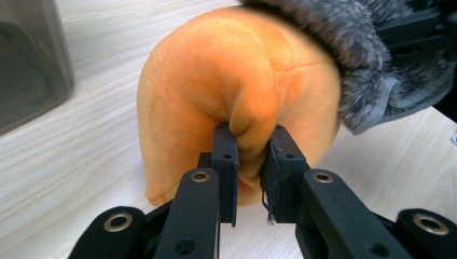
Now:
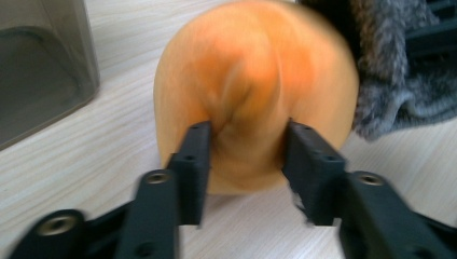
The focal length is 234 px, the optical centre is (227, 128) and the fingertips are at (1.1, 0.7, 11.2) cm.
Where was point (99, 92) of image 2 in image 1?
[73, 92]
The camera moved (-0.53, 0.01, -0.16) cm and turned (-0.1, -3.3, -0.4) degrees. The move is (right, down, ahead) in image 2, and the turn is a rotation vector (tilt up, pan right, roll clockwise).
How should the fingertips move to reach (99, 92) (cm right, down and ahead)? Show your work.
Match in image 1: (73, 92)
Lens distortion: small
Corrected for the turn = (73, 92) rotated by (0.1, 3.3, 0.4) degrees = (92, 92)
Parallax in x = 92 − 99 = -7 px, too small to triangulate
Depth ≈ 20.2 cm
Right of the camera = (x − centre x) × depth / focal length = (99 − 227) × 20.2 / 234 = -11.0 cm
Down from the camera = (y − centre y) × depth / focal length = (92 − 128) × 20.2 / 234 = -3.1 cm
Offset = (right, down, depth) − fingertips = (-11.0, -3.1, 20.2) − (1.1, 0.7, 11.2) = (-12.1, -3.8, 9.0) cm
Between the fingers? no
